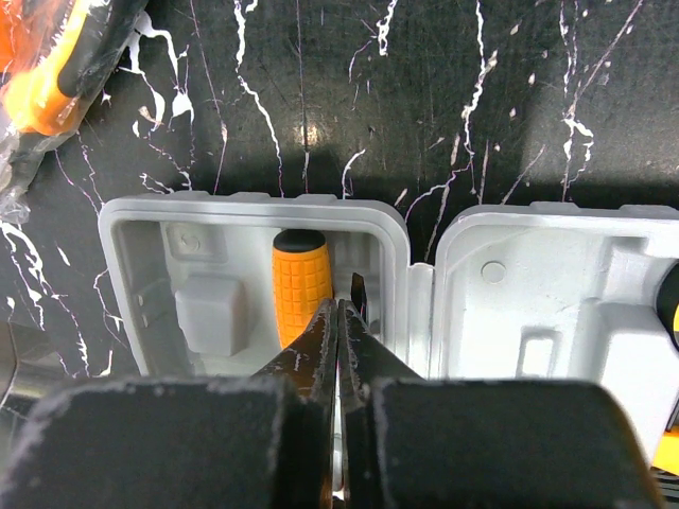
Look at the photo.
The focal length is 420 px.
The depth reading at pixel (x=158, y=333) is 19 centimeters.
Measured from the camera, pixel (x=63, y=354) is 24 centimeters away.
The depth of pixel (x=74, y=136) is 17 centimeters.
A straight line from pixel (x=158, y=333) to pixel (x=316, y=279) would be 9 centimeters long.
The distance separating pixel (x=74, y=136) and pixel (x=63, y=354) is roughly 13 centimeters.
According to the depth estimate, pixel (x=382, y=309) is 14 centimeters from the camera.
